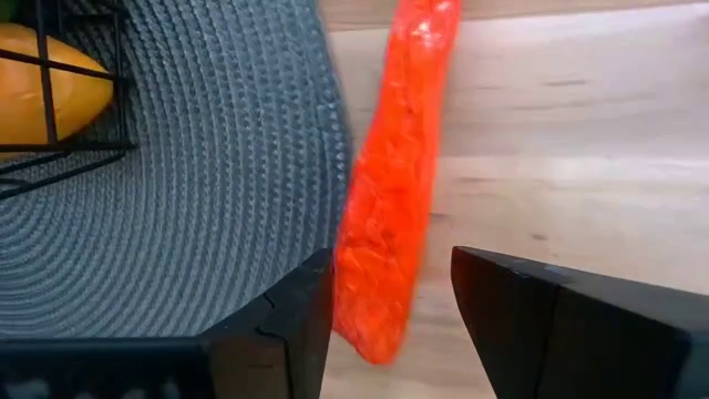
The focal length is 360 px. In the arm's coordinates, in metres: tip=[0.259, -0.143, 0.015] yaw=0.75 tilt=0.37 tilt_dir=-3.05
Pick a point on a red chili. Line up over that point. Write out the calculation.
Red chili: pixel (393, 200)
Spot straight below the gripper: (397, 260)
Error right in the image ≈ -0.002 m
Error up in the image ≈ 0.018 m
Image right, in the arm's axes = (cos(yaw), sin(yaw)) = (cos(0.75), sin(0.75)) = (0.732, 0.682)
Image up, in the arm's axes = (-sin(yaw), cos(yaw)) = (-0.682, 0.732)
Move = error right · image right + error up · image up = -0.002 · (0.732, 0.682) + 0.018 · (-0.682, 0.732) = (-0.014, 0.012) m
Goal = tip + move = (0.259, -0.143) + (-0.014, 0.012) = (0.245, -0.131) m
Distance to move = √((-0.014)² + 0.012²) = 0.018 m
Lined up before moving (within 0.02 m)? 0.018 < 0.02, so yes
